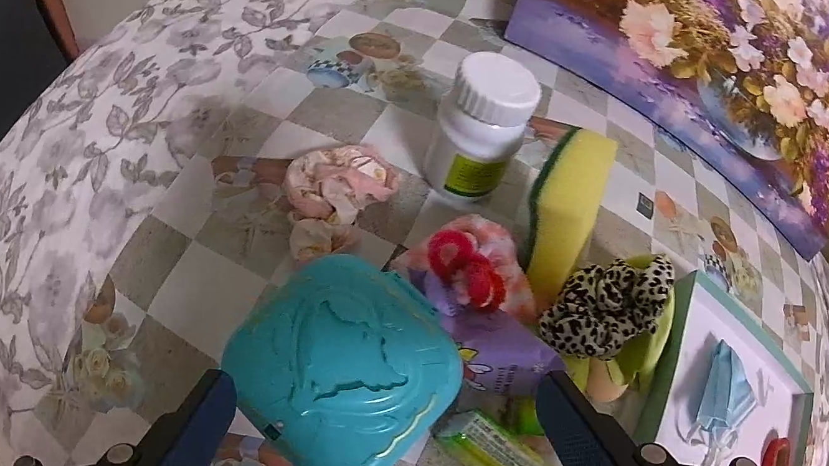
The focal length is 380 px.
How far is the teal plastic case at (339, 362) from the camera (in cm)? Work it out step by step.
Real span ≈ 8.2 cm
Endpoints: (271, 293), (416, 441)
Apparent span = sqrt((416 - 271)^2 + (441 - 293)^2) = 207 px
Distance from the camera = focal length * real span / apparent span = 380 * 8.2 / 207 = 15.1 cm
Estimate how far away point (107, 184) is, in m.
0.258
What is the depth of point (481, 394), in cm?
21.1
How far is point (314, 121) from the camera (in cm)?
29.4
